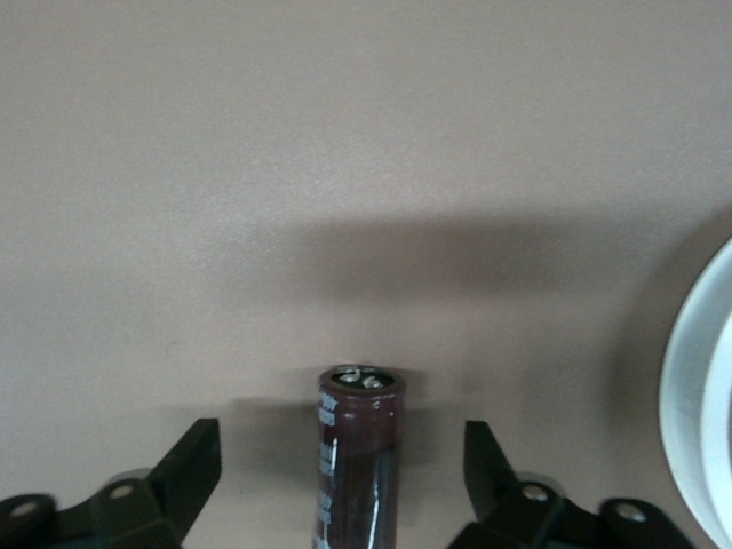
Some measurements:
Report fingertip-to-electrolytic capacitor at x=357, y=459 range.
A) 1.5 in
B) 0.8 in
B
